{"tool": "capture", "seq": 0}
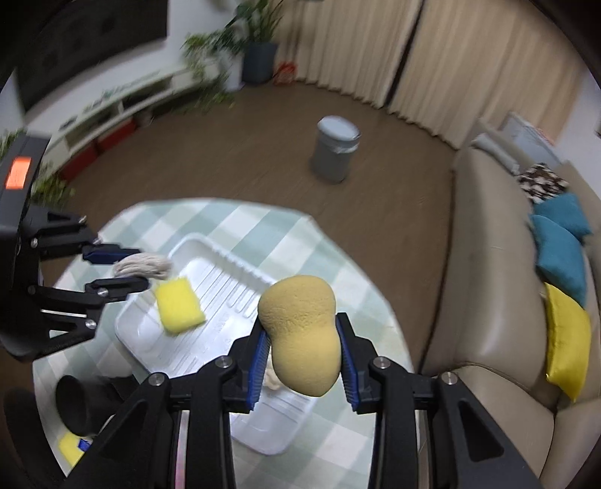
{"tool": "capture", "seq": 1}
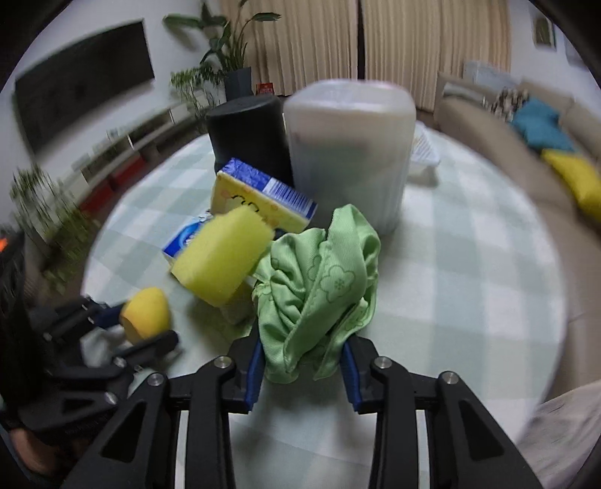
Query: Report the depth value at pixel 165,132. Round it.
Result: From where the picture was taken, pixel 165,132 is about 174 cm away.
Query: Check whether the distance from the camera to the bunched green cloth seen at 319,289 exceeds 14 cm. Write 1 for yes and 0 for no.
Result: 0
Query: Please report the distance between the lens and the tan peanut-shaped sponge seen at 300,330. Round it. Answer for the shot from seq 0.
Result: The tan peanut-shaped sponge seen at 300,330 appears at a camera distance of 9 cm.
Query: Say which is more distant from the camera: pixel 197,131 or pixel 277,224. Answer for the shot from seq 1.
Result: As for pixel 197,131 and pixel 277,224, the farther away is pixel 197,131.
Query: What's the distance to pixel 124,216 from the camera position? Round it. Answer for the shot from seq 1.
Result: Pixel 124,216 lies at roughly 27 cm from the camera.
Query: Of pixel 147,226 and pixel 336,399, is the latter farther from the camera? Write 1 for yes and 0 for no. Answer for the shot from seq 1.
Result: 0
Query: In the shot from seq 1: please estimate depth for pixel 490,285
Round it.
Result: Along the camera's viewing axis, pixel 490,285 is 16 cm out.
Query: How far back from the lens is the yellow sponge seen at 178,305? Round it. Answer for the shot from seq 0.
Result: The camera sees the yellow sponge seen at 178,305 at a depth of 27 cm.
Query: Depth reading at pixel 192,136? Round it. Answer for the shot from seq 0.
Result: The estimated depth of pixel 192,136 from the camera is 129 cm.
